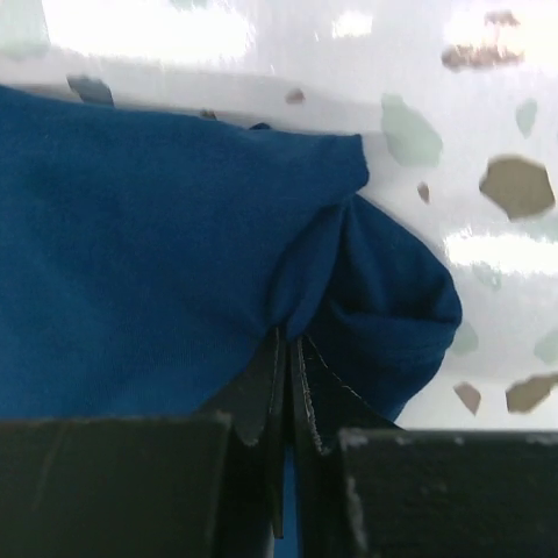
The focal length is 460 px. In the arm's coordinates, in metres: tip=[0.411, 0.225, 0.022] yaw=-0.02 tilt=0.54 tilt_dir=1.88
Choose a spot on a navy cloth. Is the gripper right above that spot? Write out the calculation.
Navy cloth: at (377, 291)
Where the gripper would land: (294, 327)
Gap right in the picture ≈ 0.027 m
Gap up in the picture ≈ 0.020 m
Picture right, in the arm's axes = (cos(yaw), sin(yaw)) = (cos(-0.02), sin(-0.02)) = (1.000, -0.020)
Picture up, in the arm's axes = (-sin(yaw), cos(yaw)) = (0.020, 1.000)
Move = gap right × picture right + gap up × picture up = 0.027 × (1.000, -0.020) + 0.020 × (0.020, 1.000) = (0.027, 0.019) m
Target = tip + move = (0.411, 0.225) + (0.027, 0.019) = (0.438, 0.244) m
Length of the move = √(0.027² + 0.019²) = 0.033 m
Lined up (within 0.02 m)? 0.033 ≥ 0.02, so no
